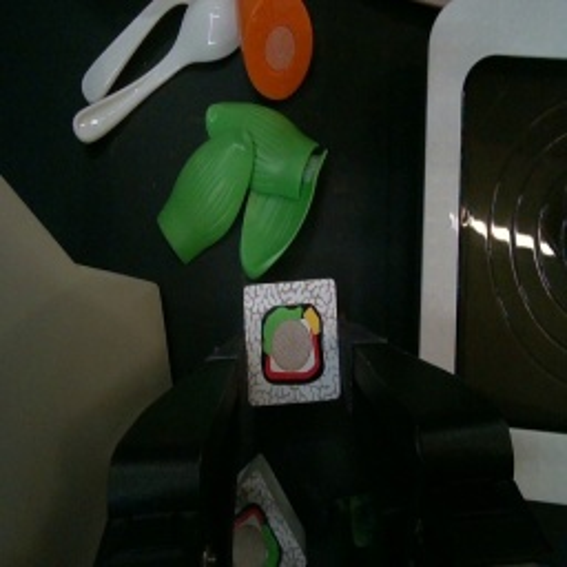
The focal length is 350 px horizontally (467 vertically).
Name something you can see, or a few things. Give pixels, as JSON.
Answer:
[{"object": "green leaf", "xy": [275, 222]}, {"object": "white-rimmed black slab", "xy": [441, 200]}, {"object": "white spoon", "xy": [167, 65]}]

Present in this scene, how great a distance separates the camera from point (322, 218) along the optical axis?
0.437ft

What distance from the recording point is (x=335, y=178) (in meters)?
0.133

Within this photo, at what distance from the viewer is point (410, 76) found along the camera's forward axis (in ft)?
0.436

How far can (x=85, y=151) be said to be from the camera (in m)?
0.139

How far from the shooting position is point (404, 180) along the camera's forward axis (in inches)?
5.21

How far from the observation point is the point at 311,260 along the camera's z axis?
0.133 metres

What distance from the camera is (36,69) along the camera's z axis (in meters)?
0.140

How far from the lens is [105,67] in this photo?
13.3 cm
